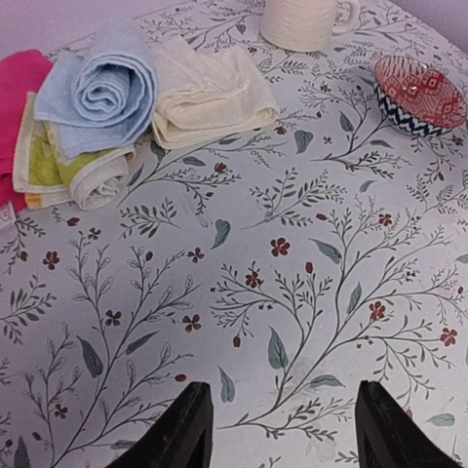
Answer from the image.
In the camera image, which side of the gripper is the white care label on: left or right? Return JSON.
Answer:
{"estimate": "left"}
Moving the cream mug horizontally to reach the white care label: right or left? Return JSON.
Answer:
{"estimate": "left"}
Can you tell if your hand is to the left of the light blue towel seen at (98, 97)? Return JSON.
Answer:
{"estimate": false}
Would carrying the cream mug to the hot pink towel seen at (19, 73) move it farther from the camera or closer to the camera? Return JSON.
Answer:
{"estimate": "closer"}
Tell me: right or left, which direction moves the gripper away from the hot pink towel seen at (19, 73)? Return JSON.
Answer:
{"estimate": "right"}
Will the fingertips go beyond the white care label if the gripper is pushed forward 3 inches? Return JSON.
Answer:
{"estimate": false}
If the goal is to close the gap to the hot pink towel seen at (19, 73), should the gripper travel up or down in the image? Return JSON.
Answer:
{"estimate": "up"}
